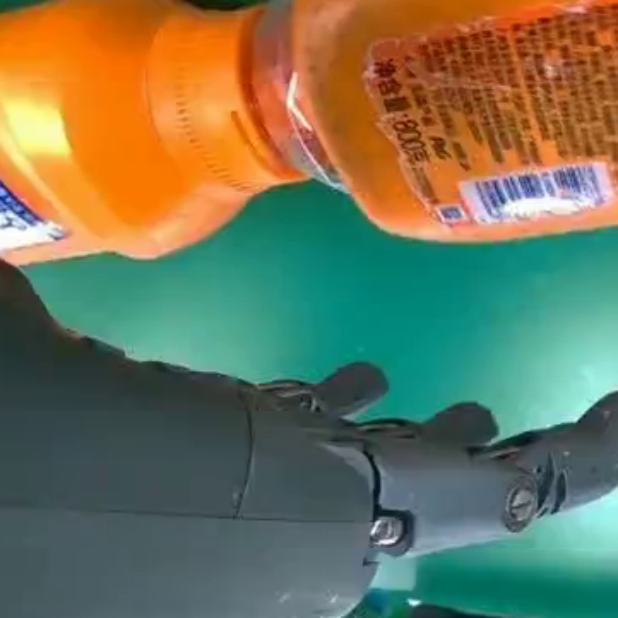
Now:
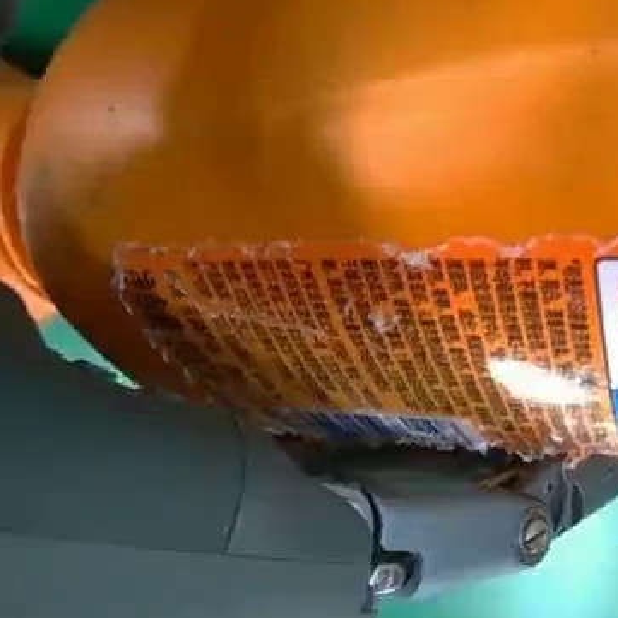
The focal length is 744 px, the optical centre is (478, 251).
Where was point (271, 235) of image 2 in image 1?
[478, 14]
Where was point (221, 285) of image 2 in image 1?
[442, 60]
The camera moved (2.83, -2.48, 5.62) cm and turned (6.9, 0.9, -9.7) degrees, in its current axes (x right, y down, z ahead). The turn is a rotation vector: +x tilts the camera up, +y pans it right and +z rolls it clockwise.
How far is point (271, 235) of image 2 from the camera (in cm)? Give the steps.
Match in image 1: (478, 14)
Lens distortion: small
Corrected for the turn = (478, 14) rotated by (-6.9, -0.9, 9.7) degrees = (498, 111)
Parallax in x = 498 − 271 = 227 px
Pixels from centre = 498 − 478 = 20 px
Depth = (focal length × move right − pixels from centre × move ahead) / parallax = (744 × 2.83 − 20 × 5.62) / 227 = (2105.52 − 112.4) / 227 = 1993.12 / 227 = 8.8 cm
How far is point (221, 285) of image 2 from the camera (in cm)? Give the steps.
Match in image 1: (442, 60)
Lens distortion: small
Corrected for the turn = (442, 60) rotated by (-6.9, -0.9, 9.7) degrees = (456, 148)
Parallax in x = 456 − 221 = 235 px
Pixels from centre = 456 − 478 = -22 px
Depth = (focal length × move right − pixels from centre × move ahead) / parallax = (744 × 2.83 − (-22) × 5.62) / 235 = (2105.52 − (-123.64)) / 235 = 2229.16 / 235 = 9.5 cm
